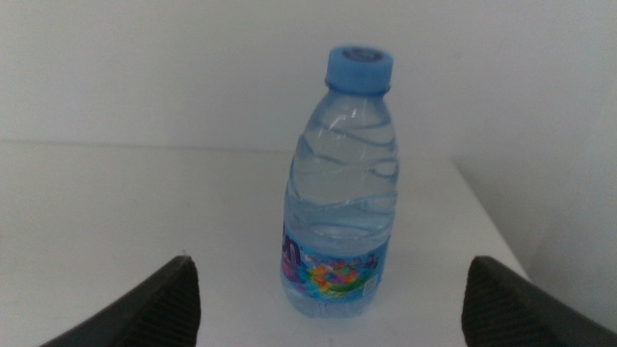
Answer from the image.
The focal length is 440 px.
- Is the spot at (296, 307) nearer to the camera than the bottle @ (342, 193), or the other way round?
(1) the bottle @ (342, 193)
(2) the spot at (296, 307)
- (1) the bottle @ (342, 193)
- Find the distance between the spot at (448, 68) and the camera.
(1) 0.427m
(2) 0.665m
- (1) 0.427m
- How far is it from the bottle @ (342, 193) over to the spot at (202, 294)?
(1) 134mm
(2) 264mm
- (1) 134mm
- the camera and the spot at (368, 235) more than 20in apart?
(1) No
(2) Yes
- (1) No
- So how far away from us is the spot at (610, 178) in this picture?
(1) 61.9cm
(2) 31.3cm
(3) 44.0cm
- (3) 44.0cm
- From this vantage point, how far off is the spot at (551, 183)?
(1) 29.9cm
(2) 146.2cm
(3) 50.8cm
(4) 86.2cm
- (3) 50.8cm
